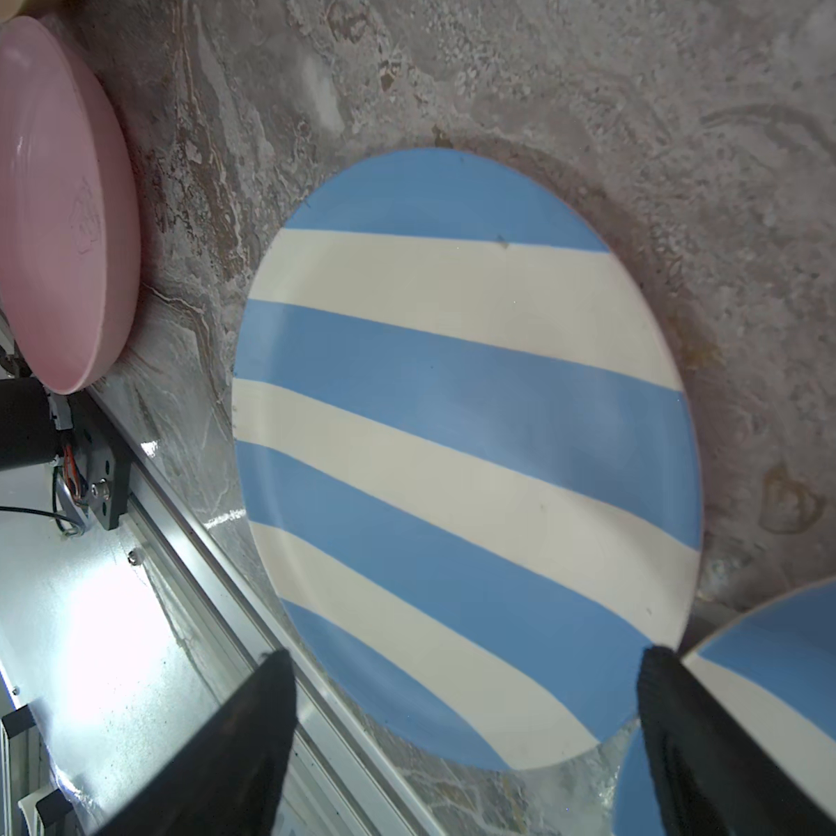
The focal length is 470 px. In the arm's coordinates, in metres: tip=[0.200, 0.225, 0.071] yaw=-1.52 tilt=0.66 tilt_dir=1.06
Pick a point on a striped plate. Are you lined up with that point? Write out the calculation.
Striped plate: at (463, 430)
Where the gripper would land if it went straight down: (573, 562)
Offset right in the picture ≈ -0.041 m
Offset up in the picture ≈ 0.034 m
Picture right, in the arm's axes = (cos(yaw), sin(yaw)) = (cos(-1.52), sin(-1.52)) = (0.051, -0.999)
Picture up, in the arm's axes = (-sin(yaw), cos(yaw)) = (0.999, 0.051)
Move = offset right × picture right + offset up × picture up = -0.041 × (0.051, -0.999) + 0.034 × (0.999, 0.051) = (0.032, 0.043) m
Goal = tip + move = (0.200, 0.225) + (0.032, 0.043) = (0.232, 0.268) m
Distance to move = √(0.032² + 0.043²) = 0.054 m
Lined up (within 0.02 m)? 0.054 ≥ 0.02, so no
